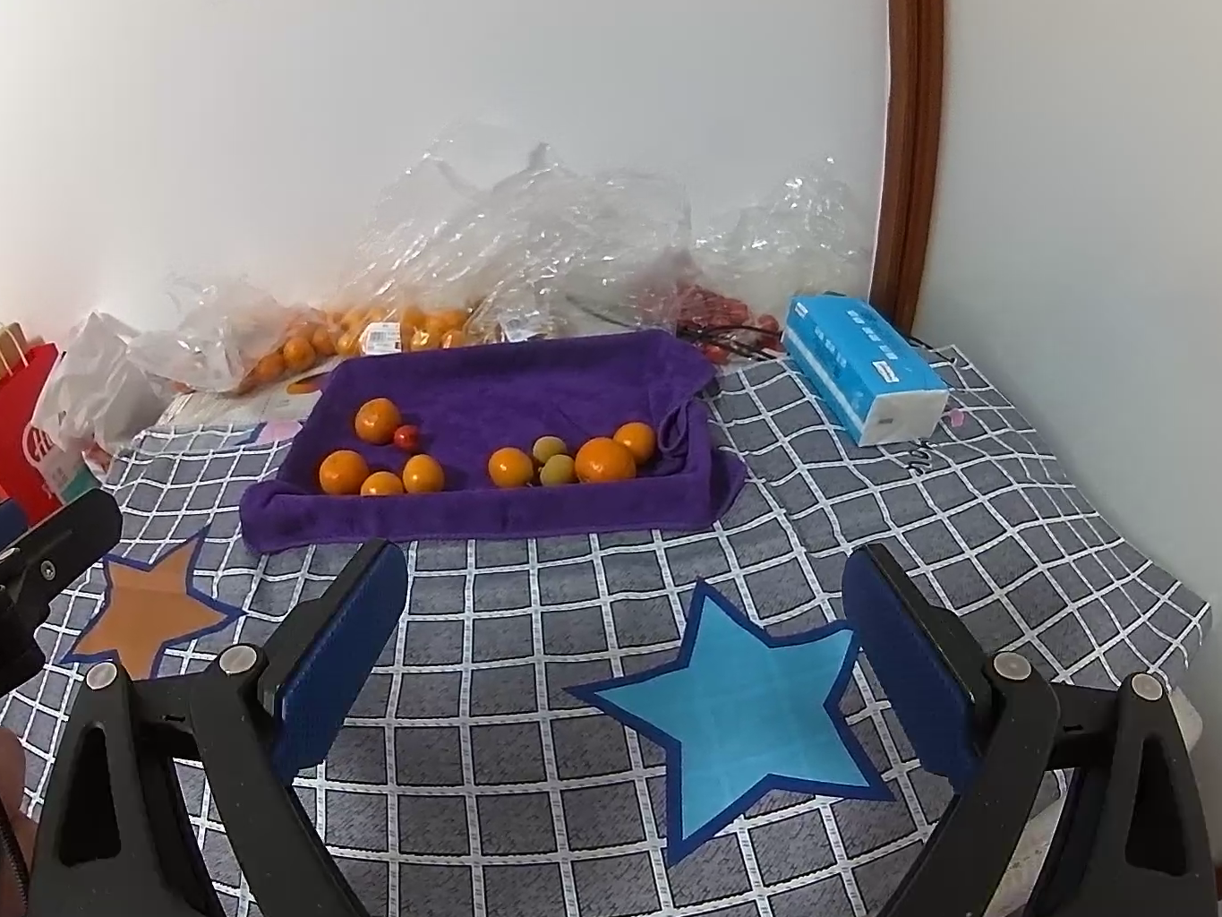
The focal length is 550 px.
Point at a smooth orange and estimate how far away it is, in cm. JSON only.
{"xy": [602, 459], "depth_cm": 37.6}
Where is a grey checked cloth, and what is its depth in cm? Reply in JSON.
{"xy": [478, 807], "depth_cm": 20.9}
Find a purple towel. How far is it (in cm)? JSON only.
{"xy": [473, 402], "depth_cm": 49.7}
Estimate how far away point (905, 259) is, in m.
0.667
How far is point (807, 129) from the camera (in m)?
0.605
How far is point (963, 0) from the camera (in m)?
0.434
